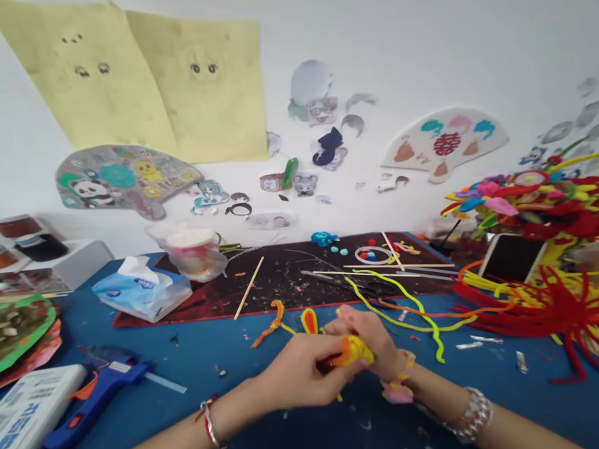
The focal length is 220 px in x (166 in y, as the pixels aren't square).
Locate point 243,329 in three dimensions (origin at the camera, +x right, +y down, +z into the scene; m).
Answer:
(-0.093, 0.233, 0.356)

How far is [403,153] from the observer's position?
1.975 ft

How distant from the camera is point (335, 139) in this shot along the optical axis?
55.2 centimetres

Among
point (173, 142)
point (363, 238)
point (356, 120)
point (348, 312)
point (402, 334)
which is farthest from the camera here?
point (363, 238)

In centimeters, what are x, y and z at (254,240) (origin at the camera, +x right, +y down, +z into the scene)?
(-13.6, 6.2, 66.2)

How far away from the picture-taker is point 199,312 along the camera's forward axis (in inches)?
15.09

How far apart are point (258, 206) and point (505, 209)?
1.669 ft

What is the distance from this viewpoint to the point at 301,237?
68.0cm

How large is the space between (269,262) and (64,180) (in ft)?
1.736

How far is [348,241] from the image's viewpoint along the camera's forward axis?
0.643 meters

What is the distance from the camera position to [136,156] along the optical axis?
0.483 m

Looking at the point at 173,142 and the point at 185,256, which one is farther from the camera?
the point at 173,142

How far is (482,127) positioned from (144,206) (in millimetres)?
880

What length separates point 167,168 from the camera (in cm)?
50.8

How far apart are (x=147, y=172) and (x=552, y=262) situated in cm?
101.5

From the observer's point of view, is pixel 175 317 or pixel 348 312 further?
pixel 175 317

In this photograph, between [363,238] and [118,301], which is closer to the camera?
[118,301]

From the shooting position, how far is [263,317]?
379mm

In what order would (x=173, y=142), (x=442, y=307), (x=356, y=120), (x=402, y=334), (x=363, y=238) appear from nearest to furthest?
(x=402, y=334) < (x=442, y=307) < (x=173, y=142) < (x=356, y=120) < (x=363, y=238)

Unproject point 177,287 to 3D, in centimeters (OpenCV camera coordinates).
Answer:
(-22.1, 15.0, 38.4)

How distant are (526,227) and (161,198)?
80.0cm

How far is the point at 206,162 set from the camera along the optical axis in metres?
0.525

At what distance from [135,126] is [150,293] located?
439mm
